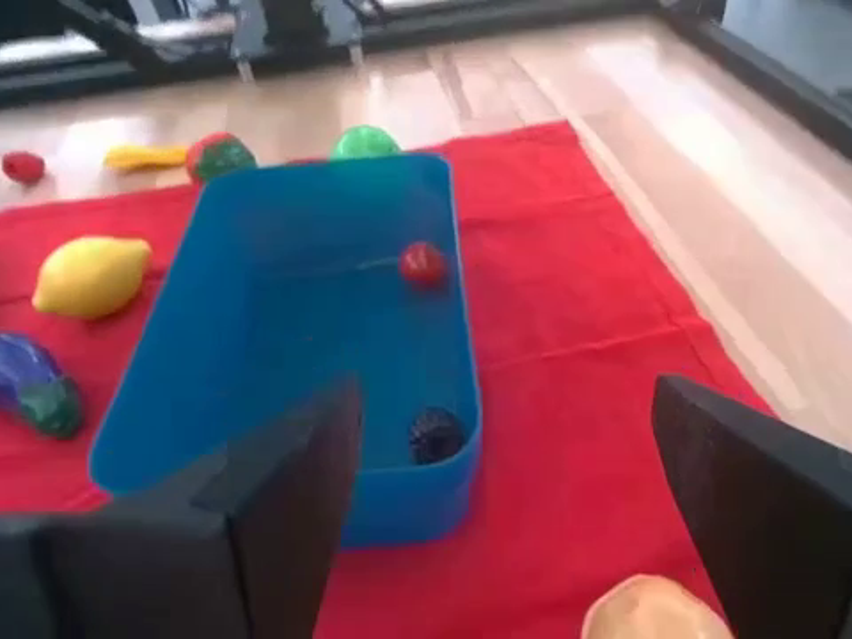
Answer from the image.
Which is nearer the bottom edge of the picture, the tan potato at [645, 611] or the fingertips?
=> The tan potato at [645, 611]
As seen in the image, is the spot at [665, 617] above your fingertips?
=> No
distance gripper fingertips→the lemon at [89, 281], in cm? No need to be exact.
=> 29 centimeters
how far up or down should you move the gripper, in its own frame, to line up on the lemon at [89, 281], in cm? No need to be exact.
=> Down 3 centimeters
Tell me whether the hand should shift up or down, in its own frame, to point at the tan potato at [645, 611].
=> Down
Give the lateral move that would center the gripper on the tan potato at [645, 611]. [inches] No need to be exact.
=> Right 2 inches
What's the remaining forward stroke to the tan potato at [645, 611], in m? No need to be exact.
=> 0.03 meters
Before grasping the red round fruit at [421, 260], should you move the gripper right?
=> No
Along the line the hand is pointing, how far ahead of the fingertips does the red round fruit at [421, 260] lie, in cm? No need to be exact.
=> 21 centimeters
